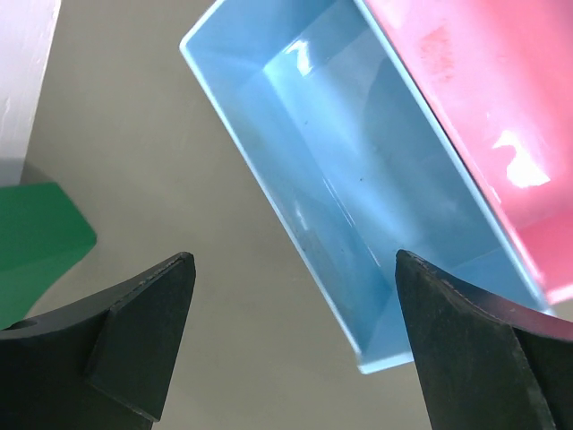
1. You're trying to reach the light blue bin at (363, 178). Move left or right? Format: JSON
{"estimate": "right"}
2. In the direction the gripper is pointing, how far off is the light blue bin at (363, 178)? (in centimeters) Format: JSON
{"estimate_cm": 6.6}
